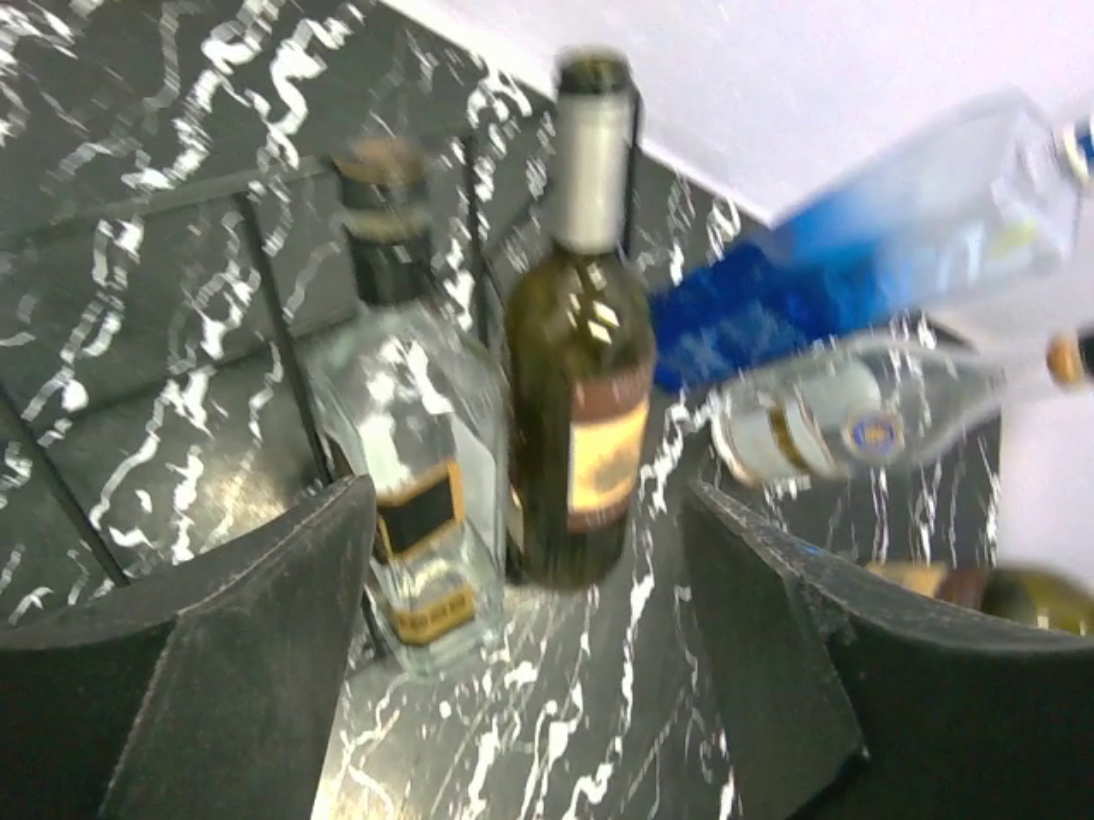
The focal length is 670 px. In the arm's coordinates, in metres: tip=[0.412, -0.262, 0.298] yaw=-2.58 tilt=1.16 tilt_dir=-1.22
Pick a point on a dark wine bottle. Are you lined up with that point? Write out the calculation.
Dark wine bottle: at (1031, 597)
Spot straight below the gripper: (321, 544)
Error right in the picture ~ 0.334 m
Error up in the picture ~ -0.028 m
Picture right, in the arm's axes = (cos(yaw), sin(yaw)) = (cos(-2.58), sin(-2.58)) = (-0.846, -0.533)
Picture up, in the arm's axes = (-sin(yaw), cos(yaw)) = (0.533, -0.846)
Move = error right * picture right + error up * picture up = 0.334 * (-0.846, -0.533) + (-0.028) * (0.533, -0.846) = (-0.297, -0.154) m
Goal = tip + move = (0.412, -0.262) + (-0.297, -0.154) = (0.115, -0.416) m
Distance to move = sqrt((-0.297)**2 + (-0.154)**2) = 0.335 m
Lined up (within 0.02 m)? 0.335 >= 0.02, so no
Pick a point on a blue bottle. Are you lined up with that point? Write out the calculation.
Blue bottle: at (963, 212)
Spot straight below the gripper: (321, 544)
Error right in the picture ~ 0.208 m
Error up in the picture ~ 0.131 m
Picture right, in the arm's axes = (cos(yaw), sin(yaw)) = (cos(-2.58), sin(-2.58)) = (-0.846, -0.533)
Picture up, in the arm's axes = (-sin(yaw), cos(yaw)) = (0.533, -0.846)
Move = error right * picture right + error up * picture up = 0.208 * (-0.846, -0.533) + 0.131 * (0.533, -0.846) = (-0.106, -0.222) m
Goal = tip + move = (0.412, -0.262) + (-0.106, -0.222) = (0.306, -0.484) m
Distance to move = sqrt((-0.106)**2 + (-0.222)**2) = 0.246 m
Lined up (within 0.02 m)? 0.246 >= 0.02, so no
